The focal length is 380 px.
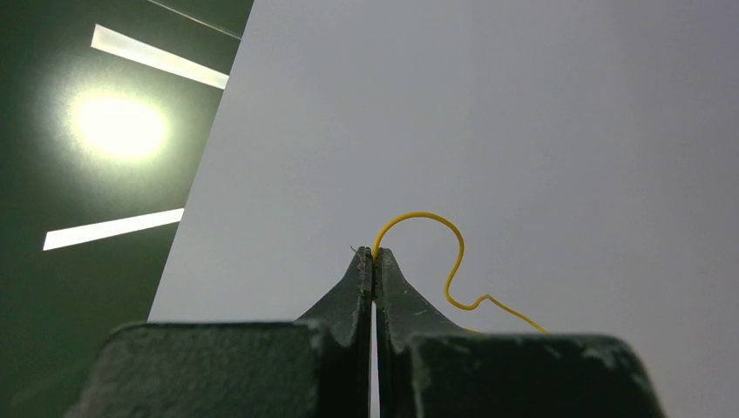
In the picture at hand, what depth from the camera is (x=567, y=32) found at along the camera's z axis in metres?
0.46

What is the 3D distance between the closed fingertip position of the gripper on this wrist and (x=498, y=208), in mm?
394

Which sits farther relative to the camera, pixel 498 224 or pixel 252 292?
pixel 252 292

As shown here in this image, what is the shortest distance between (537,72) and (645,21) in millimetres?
128

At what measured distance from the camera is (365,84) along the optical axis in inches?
20.43

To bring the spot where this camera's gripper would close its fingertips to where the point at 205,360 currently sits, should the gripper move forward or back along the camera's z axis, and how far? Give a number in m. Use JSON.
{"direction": "back", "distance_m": 0.117}

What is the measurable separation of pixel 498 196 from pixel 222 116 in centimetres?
42.2

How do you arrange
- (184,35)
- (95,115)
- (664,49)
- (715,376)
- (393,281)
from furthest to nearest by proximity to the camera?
(95,115) → (184,35) → (715,376) → (664,49) → (393,281)

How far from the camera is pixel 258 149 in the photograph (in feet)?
1.86

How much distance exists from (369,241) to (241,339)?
51.8 cm

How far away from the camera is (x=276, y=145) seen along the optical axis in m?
0.56

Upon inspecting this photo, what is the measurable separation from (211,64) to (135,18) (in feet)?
0.72

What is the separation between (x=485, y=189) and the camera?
506mm

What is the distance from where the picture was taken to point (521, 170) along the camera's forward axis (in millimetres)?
493

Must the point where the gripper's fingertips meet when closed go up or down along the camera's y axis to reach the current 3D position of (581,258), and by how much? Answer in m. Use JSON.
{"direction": "down", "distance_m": 0.046}

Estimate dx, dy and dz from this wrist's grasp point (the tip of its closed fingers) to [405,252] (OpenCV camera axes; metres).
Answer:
(0.043, 0.044, 0.394)

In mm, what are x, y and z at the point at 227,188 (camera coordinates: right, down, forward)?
(-231, -32, 587)

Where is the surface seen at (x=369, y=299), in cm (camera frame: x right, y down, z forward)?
(-0.2, 2.3, 9.7)

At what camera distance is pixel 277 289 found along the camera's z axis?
593mm

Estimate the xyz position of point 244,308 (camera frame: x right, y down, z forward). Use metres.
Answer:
(-0.213, 0.161, 0.608)

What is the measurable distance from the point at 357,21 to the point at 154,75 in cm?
95.3

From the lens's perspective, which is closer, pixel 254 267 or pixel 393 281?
pixel 393 281

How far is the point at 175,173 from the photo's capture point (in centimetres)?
141.9

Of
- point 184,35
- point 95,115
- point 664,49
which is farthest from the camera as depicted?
point 95,115

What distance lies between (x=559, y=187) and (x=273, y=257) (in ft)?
1.39

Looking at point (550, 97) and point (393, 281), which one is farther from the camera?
point (550, 97)

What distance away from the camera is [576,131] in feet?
1.55
